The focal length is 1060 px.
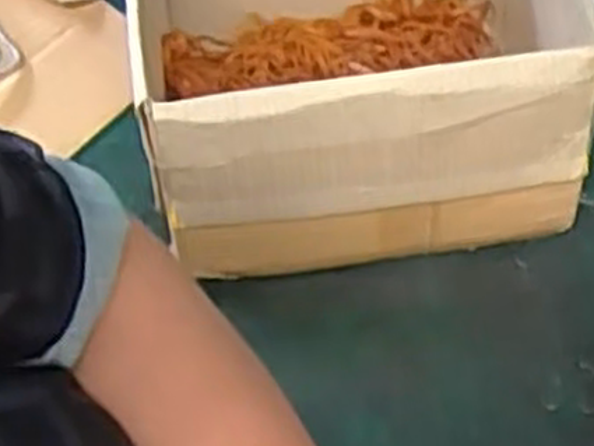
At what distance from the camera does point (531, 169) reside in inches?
28.82

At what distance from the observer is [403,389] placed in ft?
2.542

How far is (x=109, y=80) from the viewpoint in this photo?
3.282 feet

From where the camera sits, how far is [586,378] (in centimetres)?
74.7

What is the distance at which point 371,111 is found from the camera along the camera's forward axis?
66.7cm

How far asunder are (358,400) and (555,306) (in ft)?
0.537

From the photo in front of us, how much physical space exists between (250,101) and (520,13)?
0.387 m

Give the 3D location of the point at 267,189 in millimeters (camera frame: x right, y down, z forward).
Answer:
(-18, -23, 717)

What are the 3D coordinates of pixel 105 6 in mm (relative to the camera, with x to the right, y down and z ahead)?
(-177, -204, 999)

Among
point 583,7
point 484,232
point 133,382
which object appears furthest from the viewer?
point 484,232

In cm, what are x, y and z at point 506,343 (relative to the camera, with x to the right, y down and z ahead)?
(15.6, 8.9, 77.9)

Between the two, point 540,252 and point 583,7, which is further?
point 540,252

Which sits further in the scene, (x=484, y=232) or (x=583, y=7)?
(x=484, y=232)

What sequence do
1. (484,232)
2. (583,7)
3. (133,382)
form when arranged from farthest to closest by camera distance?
(484,232)
(583,7)
(133,382)

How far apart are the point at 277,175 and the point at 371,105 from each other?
84 millimetres

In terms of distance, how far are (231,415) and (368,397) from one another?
0.420 metres

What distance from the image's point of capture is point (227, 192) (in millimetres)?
717

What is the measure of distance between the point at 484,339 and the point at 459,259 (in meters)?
0.071

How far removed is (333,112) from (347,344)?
0.217 metres

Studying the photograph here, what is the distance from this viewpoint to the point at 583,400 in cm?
73.6

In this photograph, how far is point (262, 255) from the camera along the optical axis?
0.781 meters

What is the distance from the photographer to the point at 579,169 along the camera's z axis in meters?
0.746
